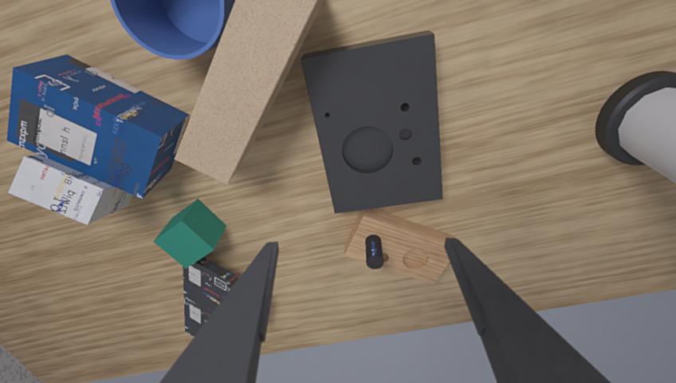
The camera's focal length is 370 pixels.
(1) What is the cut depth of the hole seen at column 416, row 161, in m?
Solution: 0.01 metres.
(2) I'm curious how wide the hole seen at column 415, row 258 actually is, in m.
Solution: 0.03 metres.
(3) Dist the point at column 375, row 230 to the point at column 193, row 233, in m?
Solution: 0.20 metres.
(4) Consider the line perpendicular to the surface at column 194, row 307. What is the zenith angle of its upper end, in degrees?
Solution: 25 degrees.
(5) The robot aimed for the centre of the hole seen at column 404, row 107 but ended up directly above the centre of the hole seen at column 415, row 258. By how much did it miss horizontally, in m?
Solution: 0.19 metres.
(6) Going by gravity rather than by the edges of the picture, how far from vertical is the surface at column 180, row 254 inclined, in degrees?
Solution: 90 degrees.
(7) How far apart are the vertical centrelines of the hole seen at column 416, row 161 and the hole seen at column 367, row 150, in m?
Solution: 0.05 metres.
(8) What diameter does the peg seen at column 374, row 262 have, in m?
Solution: 0.02 metres.
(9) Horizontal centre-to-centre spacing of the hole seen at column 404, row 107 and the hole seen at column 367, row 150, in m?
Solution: 0.06 metres.
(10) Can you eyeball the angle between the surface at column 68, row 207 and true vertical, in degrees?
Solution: 67 degrees.
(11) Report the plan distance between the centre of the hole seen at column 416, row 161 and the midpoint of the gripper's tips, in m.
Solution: 0.10 metres.
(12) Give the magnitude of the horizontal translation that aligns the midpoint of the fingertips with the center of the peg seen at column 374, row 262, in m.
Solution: 0.18 metres.
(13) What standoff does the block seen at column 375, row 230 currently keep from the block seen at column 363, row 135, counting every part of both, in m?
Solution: 0.01 metres.
